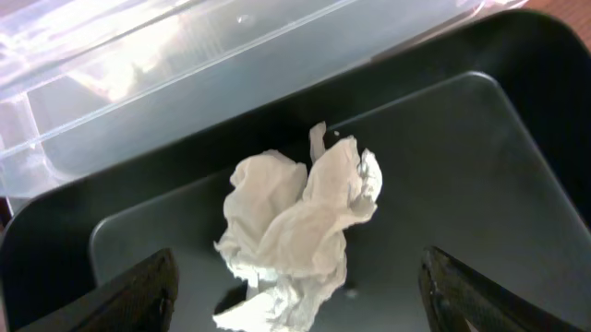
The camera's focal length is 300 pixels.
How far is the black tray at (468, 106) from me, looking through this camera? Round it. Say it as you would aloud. seven inches
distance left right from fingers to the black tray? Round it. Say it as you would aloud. four inches right
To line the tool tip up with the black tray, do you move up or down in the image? up
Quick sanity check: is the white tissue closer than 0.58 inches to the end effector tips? no
